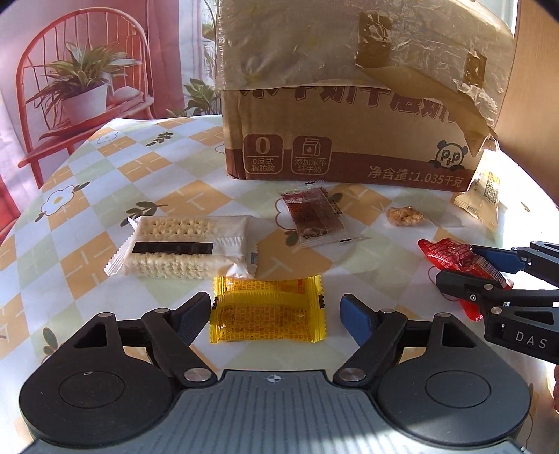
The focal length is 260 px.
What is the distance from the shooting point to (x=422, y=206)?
239 mm

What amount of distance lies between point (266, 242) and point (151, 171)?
6.81 inches

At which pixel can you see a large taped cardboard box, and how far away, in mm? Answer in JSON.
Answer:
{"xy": [349, 115], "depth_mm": 202}

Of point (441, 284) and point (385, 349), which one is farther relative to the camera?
point (441, 284)

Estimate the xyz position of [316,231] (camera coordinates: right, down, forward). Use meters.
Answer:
(0.033, -0.004, 0.207)

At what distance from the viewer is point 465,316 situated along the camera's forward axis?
0.495 ft

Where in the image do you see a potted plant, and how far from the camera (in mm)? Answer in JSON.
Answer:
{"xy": [84, 91], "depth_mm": 475}

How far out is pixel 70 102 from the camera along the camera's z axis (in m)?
0.46

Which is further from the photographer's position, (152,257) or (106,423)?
(152,257)

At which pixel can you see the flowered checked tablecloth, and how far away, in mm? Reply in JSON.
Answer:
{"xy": [87, 210], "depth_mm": 223}

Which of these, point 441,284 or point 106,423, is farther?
point 441,284

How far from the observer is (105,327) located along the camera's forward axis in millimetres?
78

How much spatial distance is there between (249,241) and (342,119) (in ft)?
0.43

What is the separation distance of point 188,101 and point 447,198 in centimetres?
82.4

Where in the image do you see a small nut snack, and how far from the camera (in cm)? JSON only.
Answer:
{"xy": [405, 217], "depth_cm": 21.1}

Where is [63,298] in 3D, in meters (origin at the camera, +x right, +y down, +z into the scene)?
(-0.166, 0.049, 0.151)

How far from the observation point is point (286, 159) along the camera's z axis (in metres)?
0.23

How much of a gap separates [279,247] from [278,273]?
0.03 metres

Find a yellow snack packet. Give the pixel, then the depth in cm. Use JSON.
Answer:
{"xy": [267, 309], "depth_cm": 14.8}

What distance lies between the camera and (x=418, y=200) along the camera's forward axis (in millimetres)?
246

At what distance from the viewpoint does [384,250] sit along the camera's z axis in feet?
0.65

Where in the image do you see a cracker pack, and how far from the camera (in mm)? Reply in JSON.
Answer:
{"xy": [185, 244], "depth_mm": 169}

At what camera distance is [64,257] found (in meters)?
0.18
